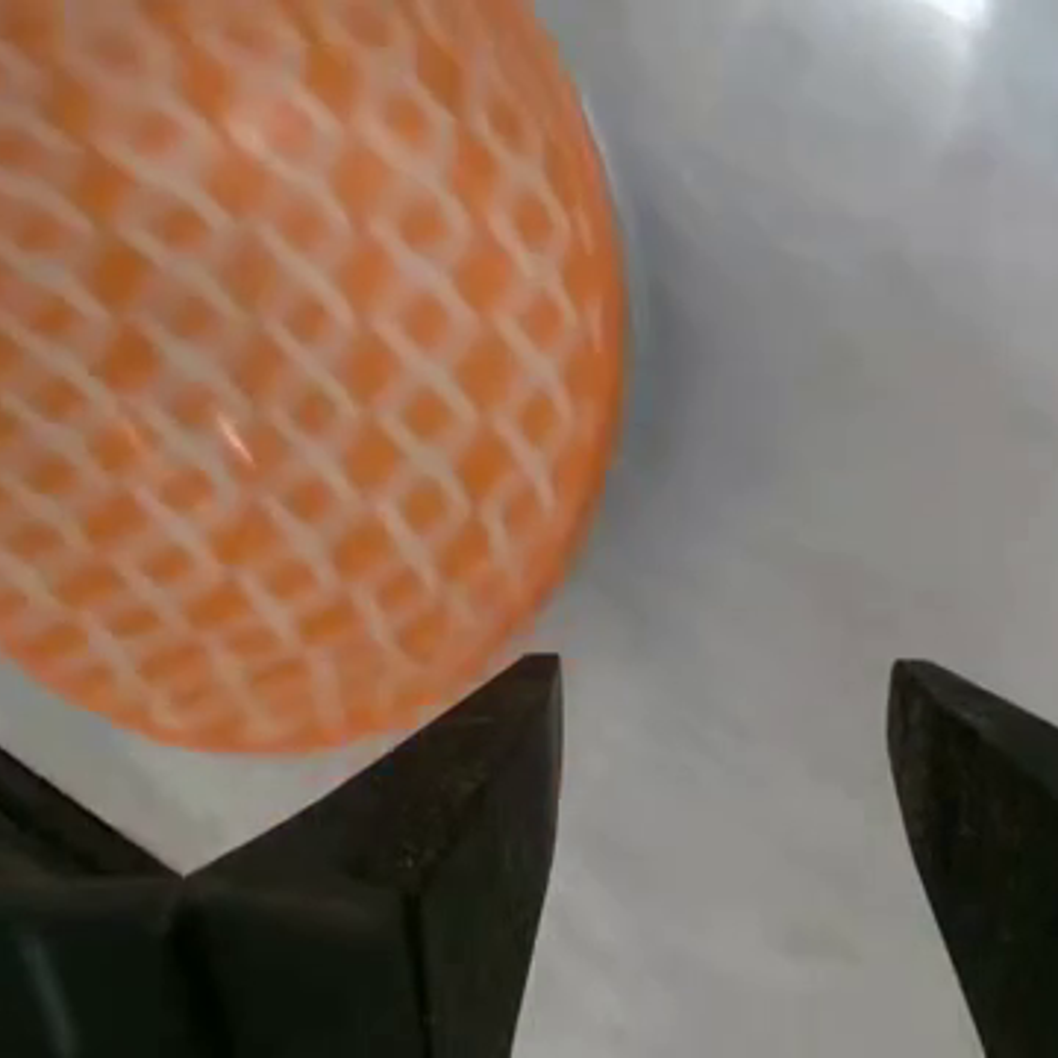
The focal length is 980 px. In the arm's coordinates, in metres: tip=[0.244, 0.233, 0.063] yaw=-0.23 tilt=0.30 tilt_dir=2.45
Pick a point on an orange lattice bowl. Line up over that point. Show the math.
Orange lattice bowl: pixel (89, 307)
Going straight down, the gripper lands at: (820, 562)
Offset right in the picture ≈ -0.120 m
Offset up in the picture ≈ 0.045 m
Picture right, in the arm's axes = (cos(yaw), sin(yaw)) = (cos(-0.23), sin(-0.23)) = (0.974, -0.228)
Picture up, in the arm's axes = (-sin(yaw), cos(yaw)) = (0.228, 0.974)
Move = offset right × picture right + offset up × picture up = -0.120 × (0.974, -0.228) + 0.045 × (0.228, 0.974) = (-0.107, 0.071) m
New position = tip + move = (0.244, 0.233) + (-0.107, 0.071) = (0.137, 0.304) m
Distance to move = √((-0.107)² + 0.071²) = 0.128 m
Lined up to begin with (within 0.02 m)? 0.128 ≥ 0.02, so no
